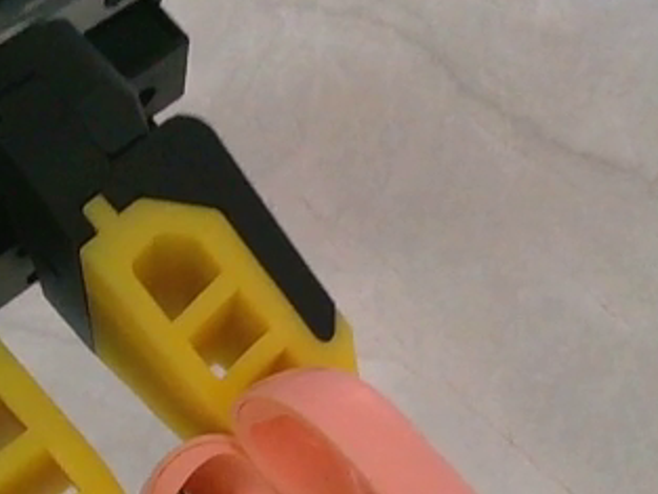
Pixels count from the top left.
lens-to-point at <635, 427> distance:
36.9 centimetres.
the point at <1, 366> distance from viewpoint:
10.9 centimetres.
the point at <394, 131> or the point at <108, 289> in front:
The point at <108, 289>.
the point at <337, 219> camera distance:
40.9 centimetres.
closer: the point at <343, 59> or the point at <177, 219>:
The point at <177, 219>.
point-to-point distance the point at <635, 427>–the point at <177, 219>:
31.0 centimetres.
